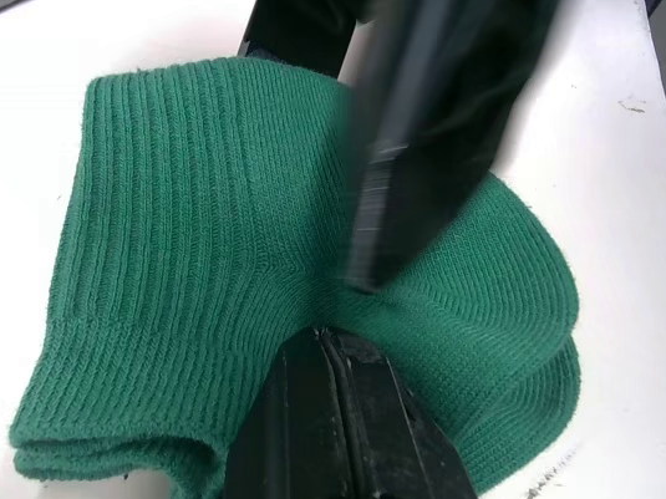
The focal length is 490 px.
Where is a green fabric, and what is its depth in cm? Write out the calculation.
Pixel: (178, 235)
Endpoints: (53, 271), (578, 390)
Apparent size = √((578 − 53)² + (390 − 271)²) = 538 px
Real size ≈ 9.6 cm
Distance = focal length × real size ÷ apparent size = 490 × 9.6 ÷ 538 = 8.7 cm
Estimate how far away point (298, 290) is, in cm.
9.9
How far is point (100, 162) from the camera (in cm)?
9.1
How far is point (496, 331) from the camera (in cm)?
8.9
